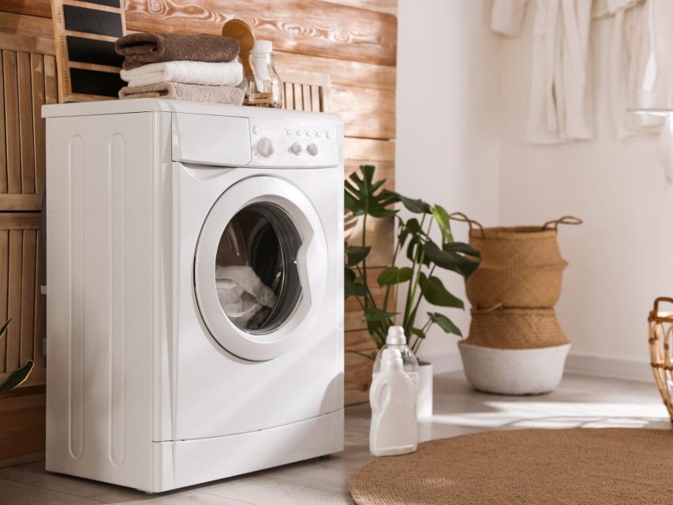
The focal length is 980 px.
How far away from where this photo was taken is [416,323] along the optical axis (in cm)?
359

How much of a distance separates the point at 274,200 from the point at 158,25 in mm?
699

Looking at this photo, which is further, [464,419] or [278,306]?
[464,419]

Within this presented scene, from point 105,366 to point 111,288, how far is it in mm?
175

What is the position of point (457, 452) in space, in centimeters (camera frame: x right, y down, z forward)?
(30, 50, 243)

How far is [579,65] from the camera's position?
3736 mm

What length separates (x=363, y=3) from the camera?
10.7 feet

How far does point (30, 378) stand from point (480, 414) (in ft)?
4.40

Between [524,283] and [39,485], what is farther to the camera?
[524,283]

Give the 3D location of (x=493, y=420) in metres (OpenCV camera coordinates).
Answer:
(0.46, 0.50, 2.89)

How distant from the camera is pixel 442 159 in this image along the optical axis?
3769mm

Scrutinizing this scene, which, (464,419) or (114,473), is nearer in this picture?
(114,473)

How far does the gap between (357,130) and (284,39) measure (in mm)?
418

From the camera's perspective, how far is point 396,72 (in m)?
3.45

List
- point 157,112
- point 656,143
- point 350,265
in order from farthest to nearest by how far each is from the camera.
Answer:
point 656,143
point 350,265
point 157,112

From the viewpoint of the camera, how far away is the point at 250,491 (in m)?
2.14

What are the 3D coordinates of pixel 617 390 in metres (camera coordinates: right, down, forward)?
(0.98, 0.48, 3.40)

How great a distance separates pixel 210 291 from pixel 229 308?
119 mm

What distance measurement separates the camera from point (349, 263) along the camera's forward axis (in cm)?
288

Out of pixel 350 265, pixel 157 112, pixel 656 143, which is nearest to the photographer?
pixel 157 112

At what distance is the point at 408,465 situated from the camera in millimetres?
2293

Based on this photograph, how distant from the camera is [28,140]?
235cm

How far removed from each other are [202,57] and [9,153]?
0.52m
